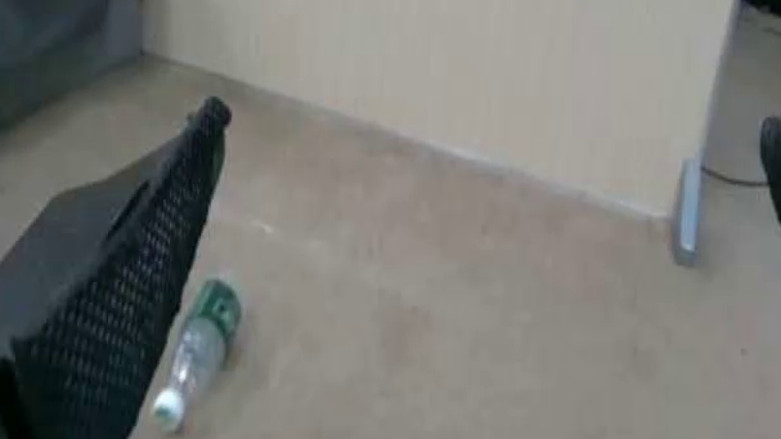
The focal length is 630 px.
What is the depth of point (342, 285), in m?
0.91
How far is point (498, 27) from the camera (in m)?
1.25
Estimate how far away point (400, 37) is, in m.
1.29
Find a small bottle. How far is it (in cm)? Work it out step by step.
Position in the image: (214, 319)
Edge pixels: (176, 348), (220, 367)
Size in pixels = sqrt((220 - 176)^2 + (367 - 348)^2) = 48 px
Real size ≈ 5.0 cm
Distance = focal length * real size / size in pixels = 630 * 5.0 / 48 = 65.6 cm
